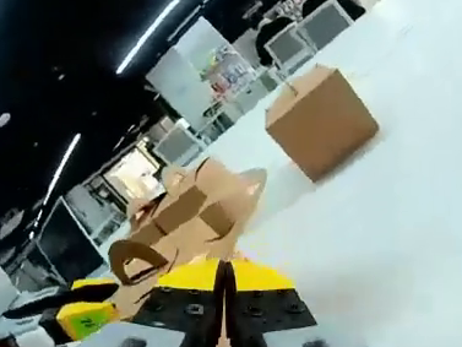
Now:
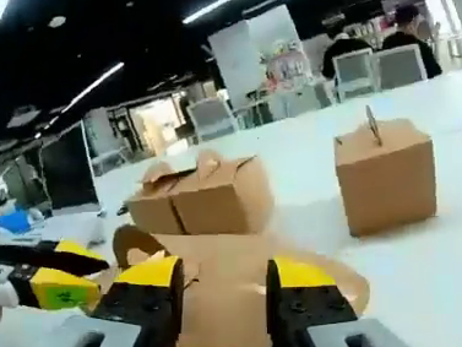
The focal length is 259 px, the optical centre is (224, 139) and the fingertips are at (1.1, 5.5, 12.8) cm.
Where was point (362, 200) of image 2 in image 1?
[302, 149]
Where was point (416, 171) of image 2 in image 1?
[336, 103]
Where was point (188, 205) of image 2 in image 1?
[170, 220]
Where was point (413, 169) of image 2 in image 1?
[333, 103]
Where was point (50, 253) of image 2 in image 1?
[69, 292]
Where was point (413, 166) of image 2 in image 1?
[332, 100]
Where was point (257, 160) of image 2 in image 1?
[212, 156]
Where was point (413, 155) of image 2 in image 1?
[327, 90]
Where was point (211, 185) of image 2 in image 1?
[180, 195]
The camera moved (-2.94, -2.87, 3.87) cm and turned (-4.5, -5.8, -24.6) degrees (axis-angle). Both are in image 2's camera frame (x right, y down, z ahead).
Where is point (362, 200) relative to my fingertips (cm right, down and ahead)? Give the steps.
In image 1: (302, 149)
Lens distortion: too large to triangulate
Depth by eye ≈ 21.2 cm
Right of the camera ≈ 12.9 cm
Down from the camera ≈ 5.7 cm
Offset = (right, down, depth) - fingertips = (12.9, 5.7, 21.2) - (1.1, 5.5, 12.8) = (11.8, 0.2, 8.4) cm
Would the fingertips close on that exact spot? no
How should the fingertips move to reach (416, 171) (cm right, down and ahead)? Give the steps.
In image 1: (336, 103)
Lens distortion: too large to triangulate
Depth by eye ≈ 18.4 cm
Right of the camera ≈ 17.2 cm
Down from the camera ≈ 2.8 cm
Offset = (right, down, depth) - fingertips = (17.2, 2.8, 18.4) - (1.1, 5.5, 12.8) = (16.1, -2.7, 5.6) cm
Would the fingertips close on that exact spot? no
